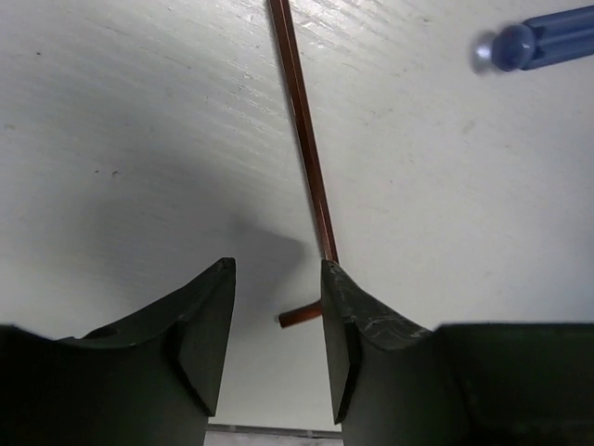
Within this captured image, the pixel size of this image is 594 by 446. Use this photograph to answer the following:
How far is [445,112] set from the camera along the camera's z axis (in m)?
0.148

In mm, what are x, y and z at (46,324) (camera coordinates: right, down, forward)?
(-105, 42, 155)

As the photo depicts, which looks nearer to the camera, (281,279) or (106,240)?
(106,240)

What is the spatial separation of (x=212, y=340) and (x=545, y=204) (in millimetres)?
180

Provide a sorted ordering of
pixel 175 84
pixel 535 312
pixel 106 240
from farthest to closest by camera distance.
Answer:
pixel 535 312
pixel 106 240
pixel 175 84

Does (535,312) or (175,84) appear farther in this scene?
(535,312)

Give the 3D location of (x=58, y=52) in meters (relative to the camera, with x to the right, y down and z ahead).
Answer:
(-0.070, -0.053, 0.110)

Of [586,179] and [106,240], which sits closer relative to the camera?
[106,240]

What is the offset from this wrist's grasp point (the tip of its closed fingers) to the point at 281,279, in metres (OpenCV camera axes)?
(0.001, 0.008, 0.021)

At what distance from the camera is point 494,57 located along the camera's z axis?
138 mm

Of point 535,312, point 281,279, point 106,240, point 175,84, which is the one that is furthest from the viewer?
point 535,312

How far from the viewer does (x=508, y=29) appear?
13.3 centimetres

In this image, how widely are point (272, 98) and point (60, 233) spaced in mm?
95

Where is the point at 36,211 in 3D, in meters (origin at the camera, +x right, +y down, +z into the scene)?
(-0.092, -0.006, 0.131)

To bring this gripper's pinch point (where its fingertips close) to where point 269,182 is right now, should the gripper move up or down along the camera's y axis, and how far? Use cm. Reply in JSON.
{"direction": "up", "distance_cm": 3.4}

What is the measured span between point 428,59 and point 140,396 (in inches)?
5.57

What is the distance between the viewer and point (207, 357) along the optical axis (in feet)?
0.341

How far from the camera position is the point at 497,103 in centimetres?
15.2

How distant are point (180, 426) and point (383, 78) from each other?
0.423 feet

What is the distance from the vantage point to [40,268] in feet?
0.466

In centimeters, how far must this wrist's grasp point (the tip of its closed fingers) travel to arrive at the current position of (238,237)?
2.1

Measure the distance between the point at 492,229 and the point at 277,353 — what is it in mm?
129

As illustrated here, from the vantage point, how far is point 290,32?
11.9 cm

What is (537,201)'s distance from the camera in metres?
0.184

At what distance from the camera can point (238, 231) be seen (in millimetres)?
154

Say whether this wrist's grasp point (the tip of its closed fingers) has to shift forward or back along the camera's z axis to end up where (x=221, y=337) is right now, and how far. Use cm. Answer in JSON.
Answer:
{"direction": "back", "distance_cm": 2.6}

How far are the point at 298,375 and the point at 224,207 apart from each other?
11.5 centimetres
